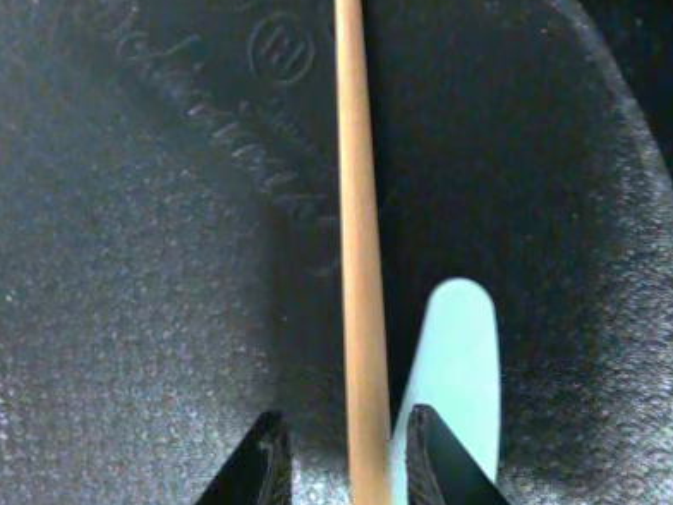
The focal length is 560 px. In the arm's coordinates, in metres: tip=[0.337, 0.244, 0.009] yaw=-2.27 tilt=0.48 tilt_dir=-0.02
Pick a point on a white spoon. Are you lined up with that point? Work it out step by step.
White spoon: at (454, 375)
Spot straight below the gripper: (354, 449)
Offset right in the image: about 0.016 m
Offset up in the image: about 0.012 m
Image right, in the arm's axes = (cos(yaw), sin(yaw)) = (cos(-2.27), sin(-2.27)) = (-0.644, -0.765)
Image up, in the arm's axes = (-sin(yaw), cos(yaw)) = (0.765, -0.644)
Move = offset right * image right + offset up * image up = 0.016 * (-0.644, -0.765) + 0.012 * (0.765, -0.644) = (-0.001, -0.020) m
Goal = tip + move = (0.337, 0.244) + (-0.001, -0.020) = (0.336, 0.224) m
Length of the move = sqrt((-0.001)^2 + (-0.020)^2) = 0.02002 m
Lined up (within 0.02 m)? 0.02002 >= 0.02, so no
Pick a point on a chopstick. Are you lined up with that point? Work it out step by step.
Chopstick: at (357, 236)
Spot straight below the gripper: (354, 449)
Offset right in the image: about -0.001 m
Offset up in the image: about 0.037 m
Image right, in the arm's axes = (cos(yaw), sin(yaw)) = (cos(-2.27), sin(-2.27)) = (-0.644, -0.765)
Image up, in the arm's axes = (-sin(yaw), cos(yaw)) = (0.765, -0.644)
Move = offset right * image right + offset up * image up = -0.001 * (-0.644, -0.765) + 0.037 * (0.765, -0.644) = (0.029, -0.023) m
Goal = tip + move = (0.337, 0.244) + (0.029, -0.023) = (0.366, 0.221) m
Length of the move = sqrt(0.029^2 + (-0.023)^2) = 0.037 m
Lined up (within 0.02 m)? 0.037 >= 0.02, so no
